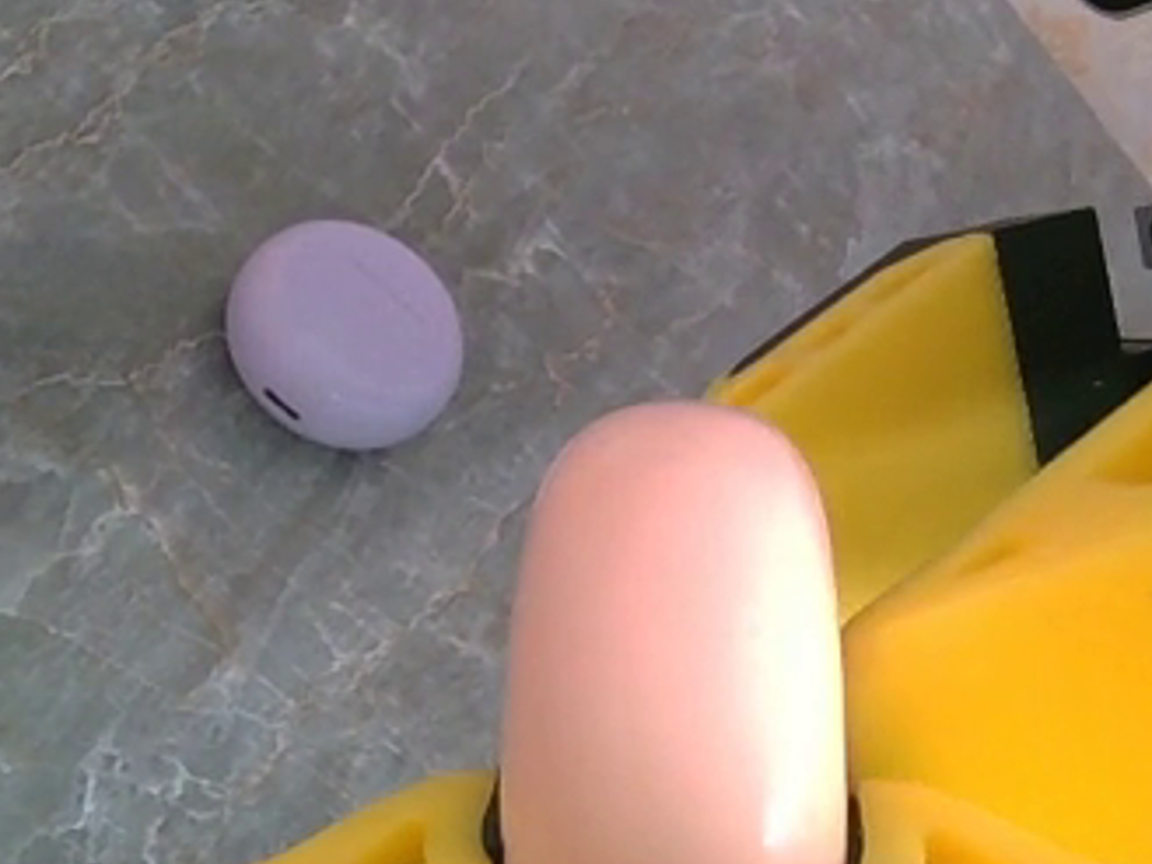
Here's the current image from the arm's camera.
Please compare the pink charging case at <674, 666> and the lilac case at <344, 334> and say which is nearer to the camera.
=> I'd say the pink charging case.
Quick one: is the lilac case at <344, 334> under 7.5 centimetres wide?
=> yes
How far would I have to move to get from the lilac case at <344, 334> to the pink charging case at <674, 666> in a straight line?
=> I'd say 20.8 centimetres.
